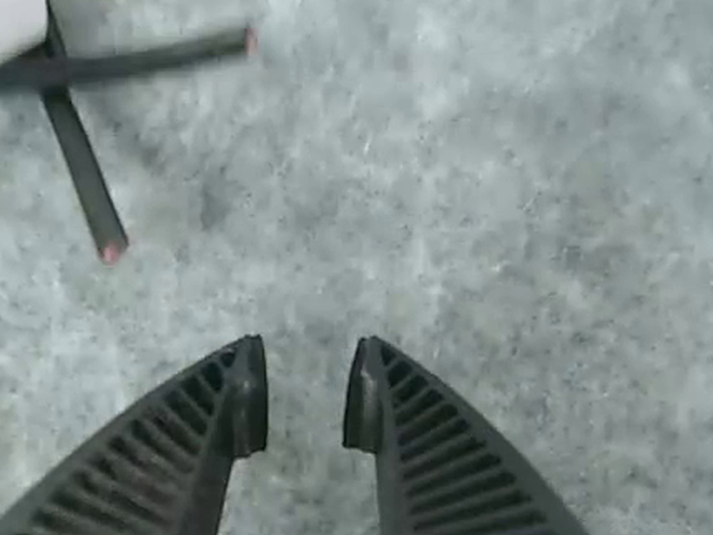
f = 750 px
camera proximity pixel [386, 215] vs pixel [142, 434]:
pixel [142, 434]
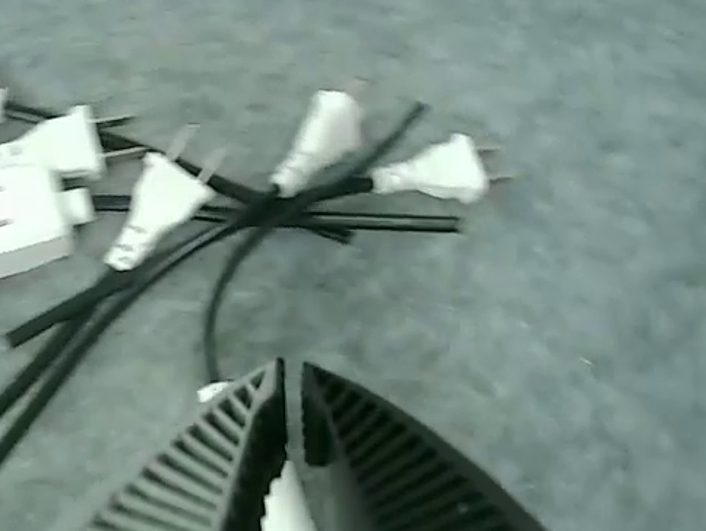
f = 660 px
camera proximity pixel [19, 417] vs pixel [255, 452]:
pixel [255, 452]
